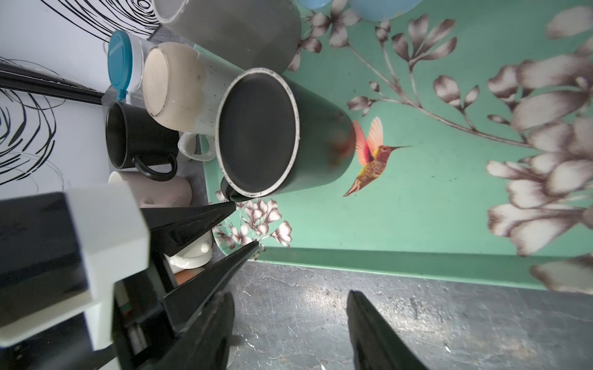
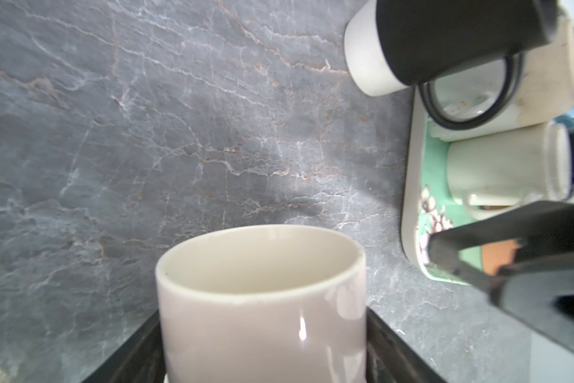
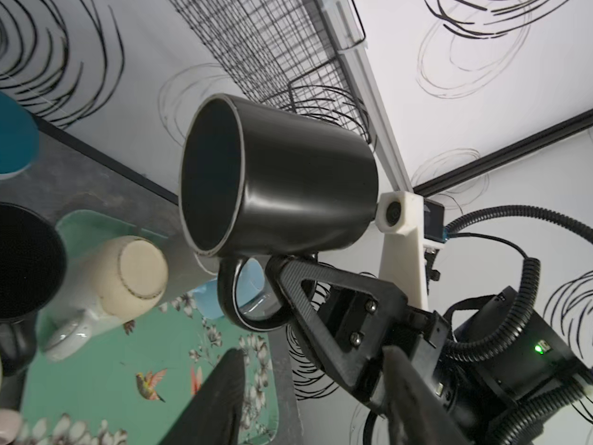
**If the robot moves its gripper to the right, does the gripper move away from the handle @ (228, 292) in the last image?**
Yep

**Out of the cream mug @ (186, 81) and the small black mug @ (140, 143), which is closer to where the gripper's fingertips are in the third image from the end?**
cream mug

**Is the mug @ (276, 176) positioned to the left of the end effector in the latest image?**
Yep

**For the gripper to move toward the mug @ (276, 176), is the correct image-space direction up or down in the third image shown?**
up

